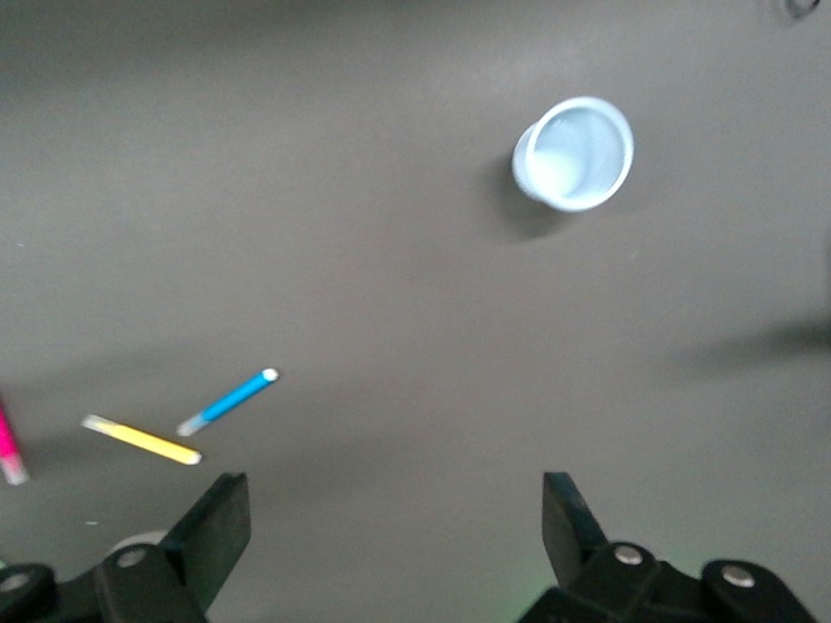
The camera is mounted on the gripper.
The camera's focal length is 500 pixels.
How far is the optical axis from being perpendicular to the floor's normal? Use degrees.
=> 78
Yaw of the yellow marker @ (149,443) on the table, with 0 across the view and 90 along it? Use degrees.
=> 20
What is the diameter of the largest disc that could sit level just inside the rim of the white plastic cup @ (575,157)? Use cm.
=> 8.2
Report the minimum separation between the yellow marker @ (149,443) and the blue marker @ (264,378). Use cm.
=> 1.1
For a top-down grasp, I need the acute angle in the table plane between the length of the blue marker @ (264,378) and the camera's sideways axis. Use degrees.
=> 33
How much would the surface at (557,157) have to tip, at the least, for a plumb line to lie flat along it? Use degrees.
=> 85
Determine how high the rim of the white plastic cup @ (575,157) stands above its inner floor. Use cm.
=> 9.7
